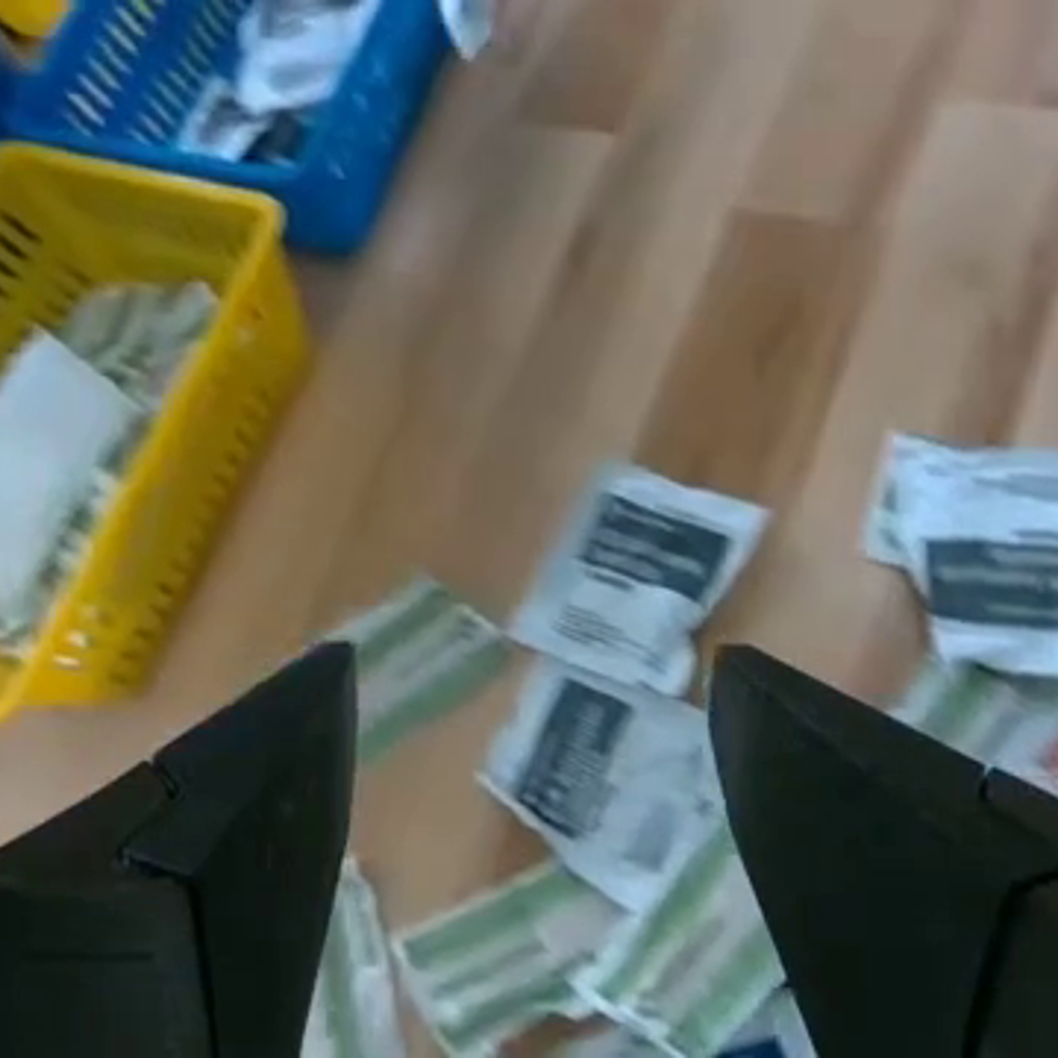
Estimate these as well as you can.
Suppose someone rolled the green-and-white strip at (433,650) directly at the white square packet at (650,556). Would it head toward the left or right of the photo? Answer: right
In image coordinates where x increases rightward, what sign, negative or positive, does the horizontal displacement from the white square packet at (650,556) to the green-and-white strip at (433,650) have? Answer: negative
For the sentence 'the white square packet at (650,556) is ___ than the yellow bin at (69,221)', which word would give a correct statement, smaller or bigger? Answer: smaller
